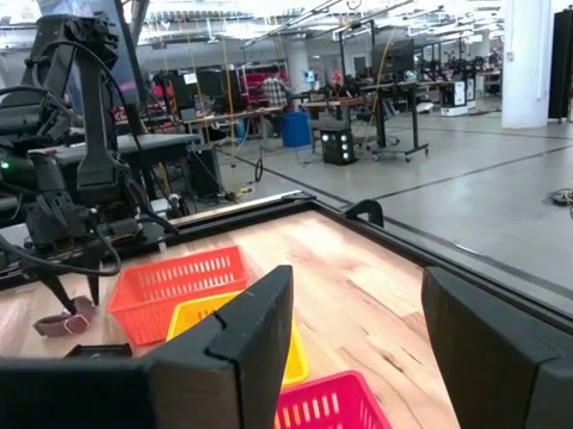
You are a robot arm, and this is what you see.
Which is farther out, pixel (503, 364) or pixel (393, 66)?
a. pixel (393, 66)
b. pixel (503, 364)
a
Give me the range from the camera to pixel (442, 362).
0.1 meters
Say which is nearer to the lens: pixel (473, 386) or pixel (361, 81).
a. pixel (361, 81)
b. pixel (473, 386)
b
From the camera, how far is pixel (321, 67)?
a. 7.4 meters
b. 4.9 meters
b
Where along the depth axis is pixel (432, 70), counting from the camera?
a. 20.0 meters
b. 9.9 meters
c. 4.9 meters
c
